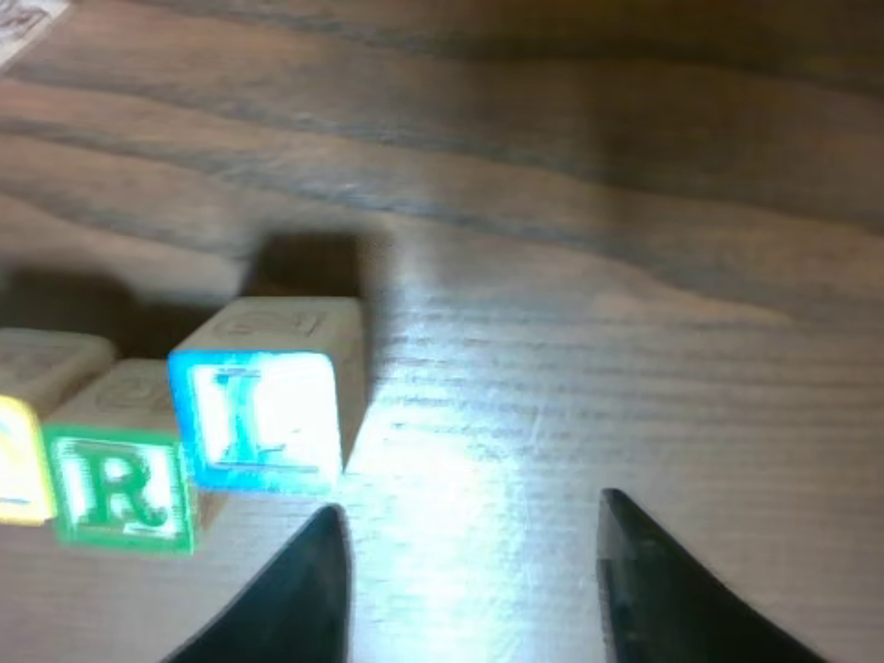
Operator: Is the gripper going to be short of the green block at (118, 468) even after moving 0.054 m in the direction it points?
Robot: no
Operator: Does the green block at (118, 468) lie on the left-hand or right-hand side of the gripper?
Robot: left
